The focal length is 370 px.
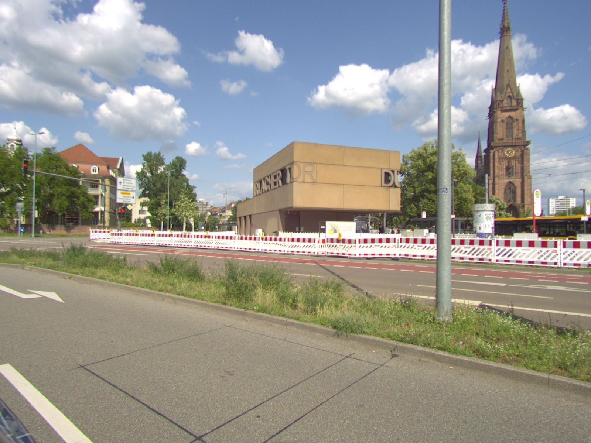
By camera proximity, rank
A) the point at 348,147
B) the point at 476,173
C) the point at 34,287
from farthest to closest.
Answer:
the point at 476,173 > the point at 348,147 > the point at 34,287

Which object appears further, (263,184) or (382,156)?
(263,184)

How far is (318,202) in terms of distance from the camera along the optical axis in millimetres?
27217

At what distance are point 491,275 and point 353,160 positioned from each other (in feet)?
56.9

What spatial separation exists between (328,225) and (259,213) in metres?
9.53

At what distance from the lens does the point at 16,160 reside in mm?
77549

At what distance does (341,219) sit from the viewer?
106ft

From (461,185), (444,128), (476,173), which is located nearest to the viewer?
(444,128)

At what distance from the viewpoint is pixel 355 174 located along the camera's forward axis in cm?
2823

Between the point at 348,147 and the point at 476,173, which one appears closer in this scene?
the point at 348,147

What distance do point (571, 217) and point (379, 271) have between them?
2728 centimetres

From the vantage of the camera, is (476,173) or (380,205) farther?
(476,173)

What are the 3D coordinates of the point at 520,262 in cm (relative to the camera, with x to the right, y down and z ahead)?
(854, 150, 1425)

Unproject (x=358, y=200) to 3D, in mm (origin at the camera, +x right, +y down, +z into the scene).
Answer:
(4801, -1552, 28241)

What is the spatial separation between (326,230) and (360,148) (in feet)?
22.0

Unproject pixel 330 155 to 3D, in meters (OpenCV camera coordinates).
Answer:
(2.59, -4.82, 27.55)

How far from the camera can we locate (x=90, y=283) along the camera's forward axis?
30.7 feet

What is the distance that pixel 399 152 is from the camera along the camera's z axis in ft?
97.3

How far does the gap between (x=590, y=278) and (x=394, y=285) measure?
242 inches

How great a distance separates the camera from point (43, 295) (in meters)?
7.82

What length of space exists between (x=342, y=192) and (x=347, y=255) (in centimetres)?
909

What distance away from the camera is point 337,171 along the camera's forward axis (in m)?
27.7

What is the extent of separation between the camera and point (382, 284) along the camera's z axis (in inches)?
404
